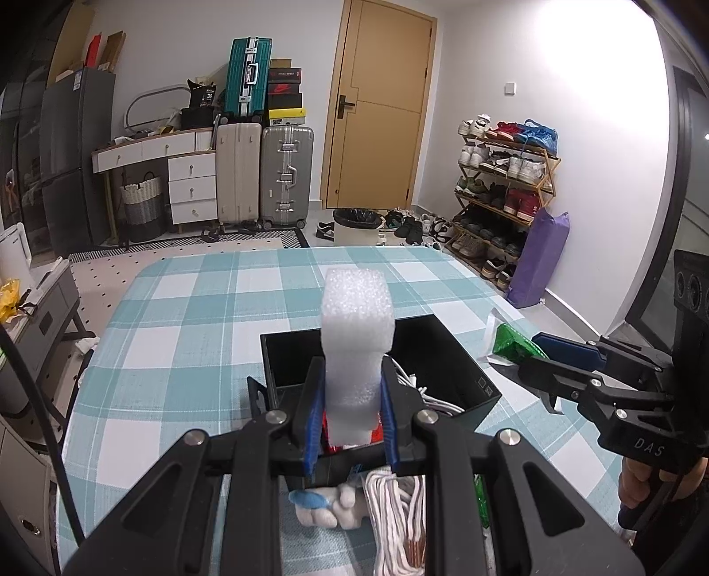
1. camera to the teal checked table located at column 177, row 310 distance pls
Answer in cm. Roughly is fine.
34
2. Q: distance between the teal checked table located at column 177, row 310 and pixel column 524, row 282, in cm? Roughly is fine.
152
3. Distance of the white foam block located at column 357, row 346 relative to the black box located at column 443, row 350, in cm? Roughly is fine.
19
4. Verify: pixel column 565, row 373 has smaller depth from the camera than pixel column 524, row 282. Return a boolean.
True
